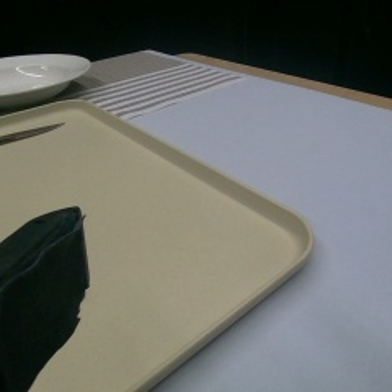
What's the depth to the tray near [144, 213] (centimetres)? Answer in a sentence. The tray near [144, 213] sits 26.6 cm from the camera.
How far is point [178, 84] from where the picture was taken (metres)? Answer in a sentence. The range from the camera to point [178, 84] is 0.533 m.
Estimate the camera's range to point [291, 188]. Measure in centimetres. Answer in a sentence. Measured from the camera, point [291, 188] is 28.5 cm away.
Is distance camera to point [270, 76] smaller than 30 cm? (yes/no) No
